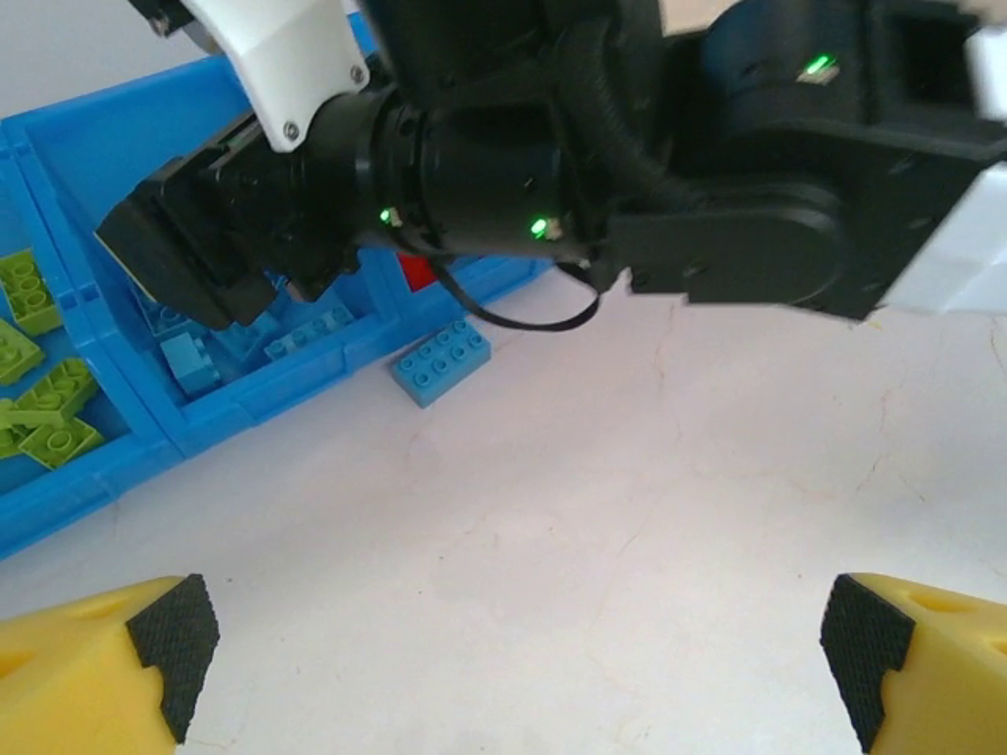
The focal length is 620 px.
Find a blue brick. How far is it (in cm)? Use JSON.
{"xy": [457, 353], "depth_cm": 42.6}
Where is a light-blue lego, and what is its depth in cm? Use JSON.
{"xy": [243, 342], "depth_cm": 43.5}
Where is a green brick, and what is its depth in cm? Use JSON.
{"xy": [25, 291], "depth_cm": 42.5}
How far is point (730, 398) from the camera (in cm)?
44.0
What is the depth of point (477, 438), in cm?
41.4
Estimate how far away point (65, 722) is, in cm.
6.6
